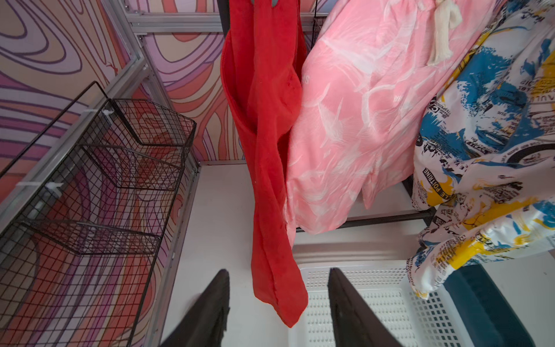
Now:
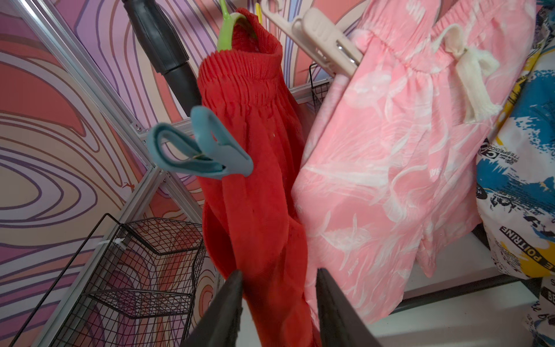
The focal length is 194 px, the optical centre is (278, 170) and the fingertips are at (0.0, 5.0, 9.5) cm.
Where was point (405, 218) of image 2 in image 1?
[368, 136]
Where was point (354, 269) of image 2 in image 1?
[327, 156]
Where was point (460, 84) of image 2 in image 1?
[433, 29]
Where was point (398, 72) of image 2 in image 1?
out of view
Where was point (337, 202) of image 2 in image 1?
[336, 77]
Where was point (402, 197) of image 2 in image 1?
[370, 113]
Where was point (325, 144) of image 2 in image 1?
[340, 21]
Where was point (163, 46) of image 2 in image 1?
out of view
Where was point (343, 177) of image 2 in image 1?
[345, 55]
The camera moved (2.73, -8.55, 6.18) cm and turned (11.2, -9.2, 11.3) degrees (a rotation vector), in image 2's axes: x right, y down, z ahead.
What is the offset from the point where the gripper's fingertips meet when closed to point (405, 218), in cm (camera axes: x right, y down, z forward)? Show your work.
Match in image 1: (368, 136)
Lens distortion: small, but non-square pixels can throw off triangulation
Depth ≈ 20.6 cm
Right of the camera ≈ 13.5 cm
Down from the camera ≈ 4.7 cm
Offset = (right, down, depth) - fingertips = (13.5, 4.7, 20.6) - (0.0, 5.0, 9.5) = (13.5, -0.3, 11.1) cm
Between the fingers? no
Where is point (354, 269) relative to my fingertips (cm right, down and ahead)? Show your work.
Match in image 1: (327, 156)
Lens distortion: small, but non-square pixels can throw off triangulation
Depth ≈ 18.8 cm
Right of the camera ≈ 7.4 cm
Down from the camera ≈ 8.9 cm
Offset = (right, down, depth) - fingertips = (7.4, 8.9, 18.8) - (0.0, 5.0, 9.5) = (7.4, 3.9, 9.3) cm
Between the fingers? no
